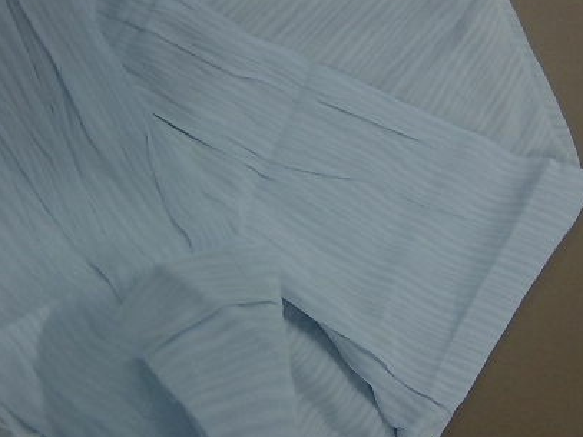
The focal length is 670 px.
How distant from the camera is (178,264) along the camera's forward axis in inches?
9.47

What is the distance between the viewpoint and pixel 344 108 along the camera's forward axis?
14.04 inches

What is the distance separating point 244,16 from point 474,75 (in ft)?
0.490

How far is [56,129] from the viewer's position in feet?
0.923

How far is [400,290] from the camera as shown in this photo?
0.362 m

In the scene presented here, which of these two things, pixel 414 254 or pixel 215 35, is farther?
pixel 414 254

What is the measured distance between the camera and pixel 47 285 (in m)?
0.278

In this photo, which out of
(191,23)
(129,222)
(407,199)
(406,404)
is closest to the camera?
(129,222)

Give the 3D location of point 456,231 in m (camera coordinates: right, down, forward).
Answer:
(0.093, 0.007, 0.385)

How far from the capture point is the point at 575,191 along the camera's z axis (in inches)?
16.28

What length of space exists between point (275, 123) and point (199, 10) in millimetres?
67

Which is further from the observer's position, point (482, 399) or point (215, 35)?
point (482, 399)

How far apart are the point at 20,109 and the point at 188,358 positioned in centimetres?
14.3

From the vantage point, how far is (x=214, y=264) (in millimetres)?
234

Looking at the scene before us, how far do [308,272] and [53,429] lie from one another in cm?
13.9

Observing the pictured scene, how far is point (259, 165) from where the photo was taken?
33.4 cm

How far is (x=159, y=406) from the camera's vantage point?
0.214m

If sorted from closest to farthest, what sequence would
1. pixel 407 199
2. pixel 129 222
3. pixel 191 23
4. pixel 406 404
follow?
pixel 129 222 → pixel 191 23 → pixel 406 404 → pixel 407 199

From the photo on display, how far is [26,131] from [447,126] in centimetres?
23.2

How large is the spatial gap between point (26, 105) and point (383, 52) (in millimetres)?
196

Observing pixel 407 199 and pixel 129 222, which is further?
pixel 407 199

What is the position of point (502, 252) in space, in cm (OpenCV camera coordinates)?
(12.1, 2.0, 39.2)

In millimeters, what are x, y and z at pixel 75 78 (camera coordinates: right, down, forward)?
(-91, -59, 275)
